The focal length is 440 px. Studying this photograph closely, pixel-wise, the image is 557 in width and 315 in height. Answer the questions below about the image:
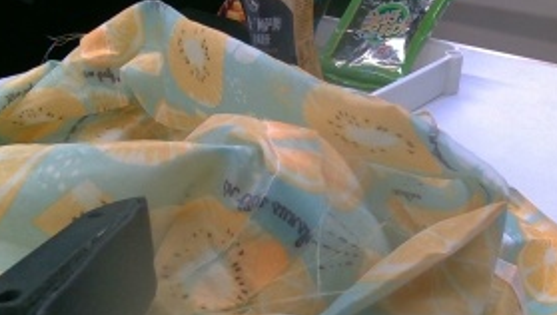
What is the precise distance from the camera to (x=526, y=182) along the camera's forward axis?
0.877 feet

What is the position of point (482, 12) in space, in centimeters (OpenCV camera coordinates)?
(72.5, -51.5, 150.6)

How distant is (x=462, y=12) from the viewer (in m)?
1.561

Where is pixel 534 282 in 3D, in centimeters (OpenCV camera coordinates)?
(12.0, 5.8, 18.9)

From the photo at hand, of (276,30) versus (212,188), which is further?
(276,30)

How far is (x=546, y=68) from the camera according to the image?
41.5 cm

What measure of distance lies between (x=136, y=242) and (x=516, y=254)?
18.0 cm

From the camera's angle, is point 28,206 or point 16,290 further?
point 28,206

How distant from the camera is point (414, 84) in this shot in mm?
350

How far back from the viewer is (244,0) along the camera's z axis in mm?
325

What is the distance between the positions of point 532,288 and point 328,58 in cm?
31.2

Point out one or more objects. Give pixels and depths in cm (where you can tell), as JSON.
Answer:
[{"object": "cloth", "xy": [278, 192]}, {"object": "bottle", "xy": [274, 4], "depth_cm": 31.8}]

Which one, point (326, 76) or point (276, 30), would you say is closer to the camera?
point (276, 30)

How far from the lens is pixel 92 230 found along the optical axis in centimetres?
7.6

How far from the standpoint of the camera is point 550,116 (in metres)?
0.335

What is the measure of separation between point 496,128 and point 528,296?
0.177 meters

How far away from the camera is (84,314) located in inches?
2.58

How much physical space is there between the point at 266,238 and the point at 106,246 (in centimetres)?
5.4
